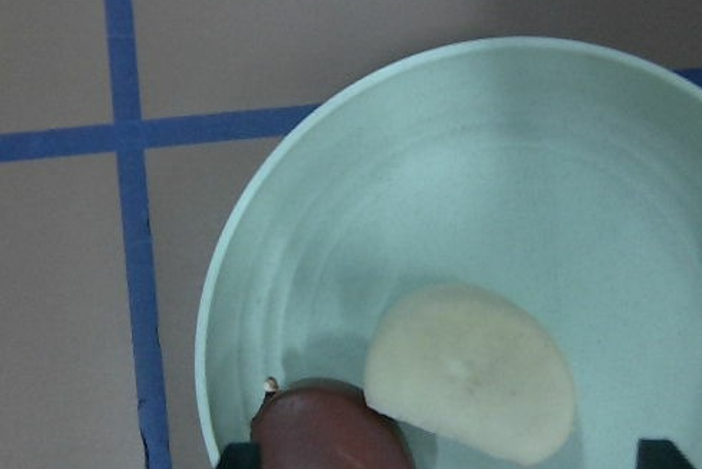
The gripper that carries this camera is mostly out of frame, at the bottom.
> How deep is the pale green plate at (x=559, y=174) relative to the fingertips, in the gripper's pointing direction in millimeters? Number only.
69
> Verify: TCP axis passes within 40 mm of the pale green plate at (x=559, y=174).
no
